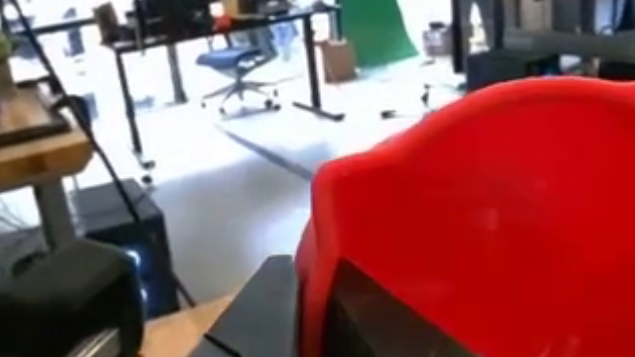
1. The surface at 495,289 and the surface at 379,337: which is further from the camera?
The surface at 495,289.
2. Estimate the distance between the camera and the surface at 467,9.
4176 millimetres.
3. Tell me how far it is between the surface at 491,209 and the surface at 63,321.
119 millimetres.
